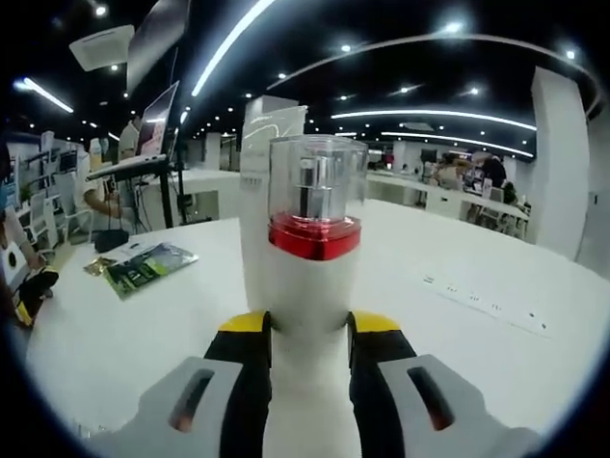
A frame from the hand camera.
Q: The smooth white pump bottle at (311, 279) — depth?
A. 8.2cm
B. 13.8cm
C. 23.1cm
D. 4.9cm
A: A
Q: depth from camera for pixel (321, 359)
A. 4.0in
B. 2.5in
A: A
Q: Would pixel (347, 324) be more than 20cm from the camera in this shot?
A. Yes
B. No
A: B
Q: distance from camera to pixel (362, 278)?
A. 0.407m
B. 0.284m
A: B
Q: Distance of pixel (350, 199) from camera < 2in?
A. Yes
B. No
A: B
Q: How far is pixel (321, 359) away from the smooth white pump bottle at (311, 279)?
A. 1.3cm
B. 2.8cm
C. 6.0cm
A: C
